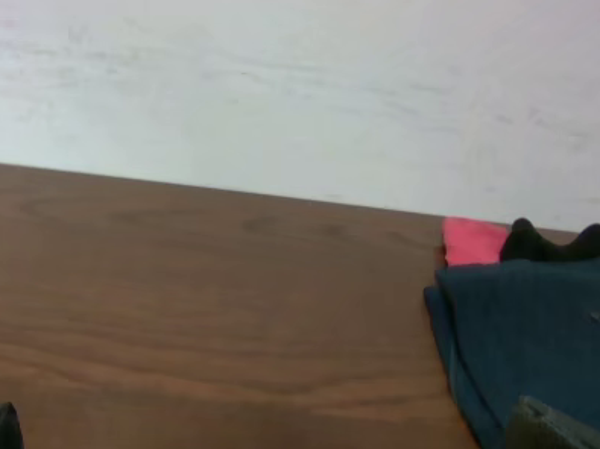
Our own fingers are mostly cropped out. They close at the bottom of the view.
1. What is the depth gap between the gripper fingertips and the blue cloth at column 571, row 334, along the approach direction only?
That'd be 228 mm.
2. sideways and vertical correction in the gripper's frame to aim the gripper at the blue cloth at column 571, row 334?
In the gripper frame, pointing the fingers straight at the blue cloth at column 571, row 334 calls for a shift of 224 mm to the right and 122 mm down.
